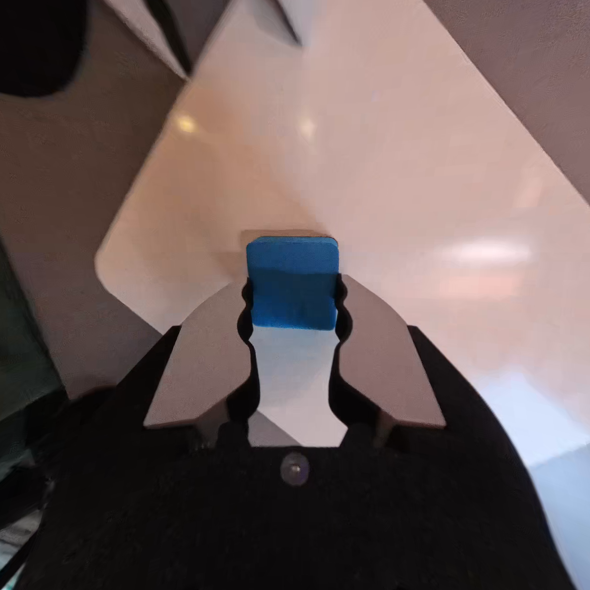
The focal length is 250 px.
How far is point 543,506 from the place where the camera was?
0.19 meters

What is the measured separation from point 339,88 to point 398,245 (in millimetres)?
83

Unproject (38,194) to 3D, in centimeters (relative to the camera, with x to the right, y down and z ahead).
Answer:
(-17.2, -6.7, 16.6)

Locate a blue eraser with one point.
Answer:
(293, 280)

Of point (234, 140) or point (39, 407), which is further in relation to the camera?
point (39, 407)

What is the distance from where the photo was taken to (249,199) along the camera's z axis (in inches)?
5.66

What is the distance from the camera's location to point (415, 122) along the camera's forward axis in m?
0.12

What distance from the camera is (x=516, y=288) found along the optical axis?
137 mm

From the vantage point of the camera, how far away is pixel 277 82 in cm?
12.2

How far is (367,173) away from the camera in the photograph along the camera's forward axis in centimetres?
12.9

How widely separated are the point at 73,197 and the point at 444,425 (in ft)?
0.75

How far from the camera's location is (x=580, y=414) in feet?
0.51

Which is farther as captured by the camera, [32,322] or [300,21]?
[32,322]

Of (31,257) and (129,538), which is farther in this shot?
(31,257)

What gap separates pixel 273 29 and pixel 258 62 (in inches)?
0.56

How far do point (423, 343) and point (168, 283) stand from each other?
16.1 cm

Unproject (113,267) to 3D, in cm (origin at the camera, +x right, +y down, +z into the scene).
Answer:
(-12.9, -1.9, 17.6)

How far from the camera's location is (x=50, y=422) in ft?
0.79
